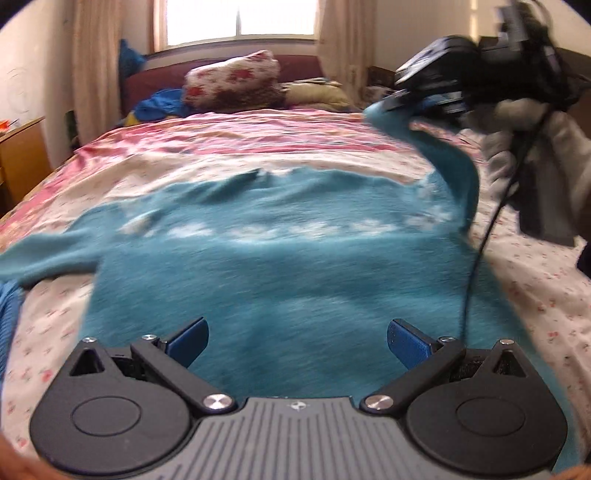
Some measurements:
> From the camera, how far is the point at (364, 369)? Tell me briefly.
Estimated at 17.9 cm.
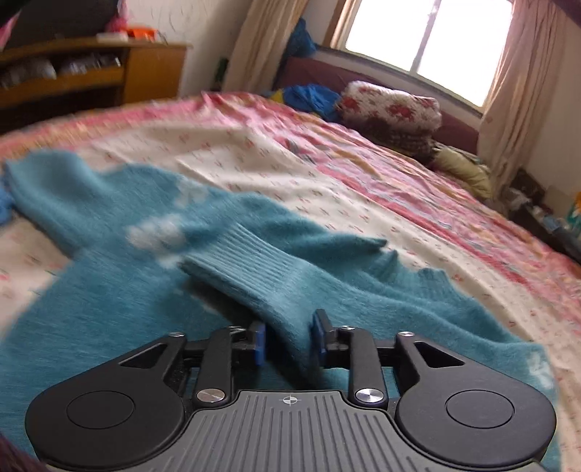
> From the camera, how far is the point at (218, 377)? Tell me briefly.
Estimated at 6.5 cm.
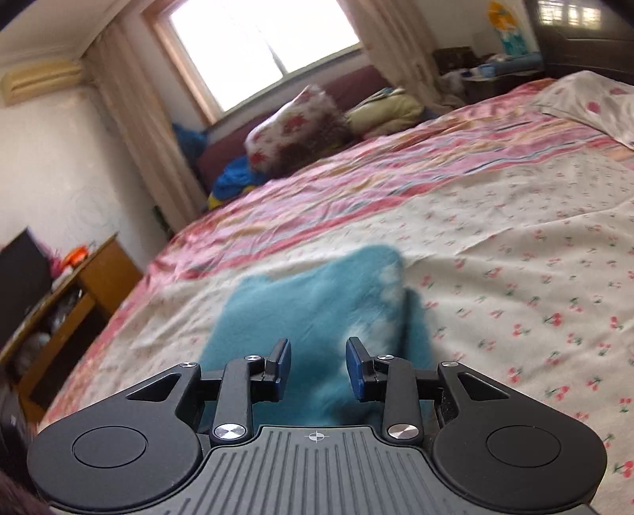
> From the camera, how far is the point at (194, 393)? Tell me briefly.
Estimated at 7.5 cm.
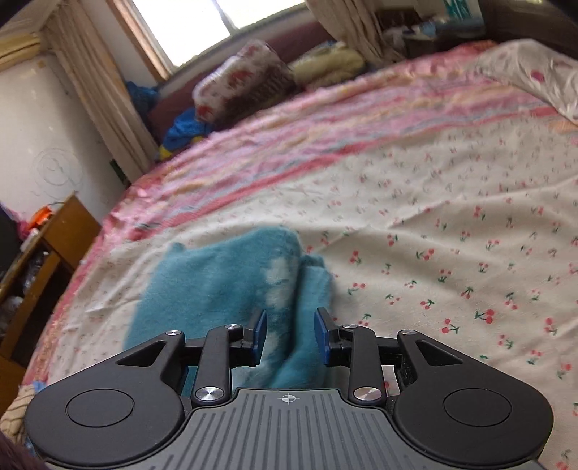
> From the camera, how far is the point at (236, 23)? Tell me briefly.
Estimated at 154.2 cm.
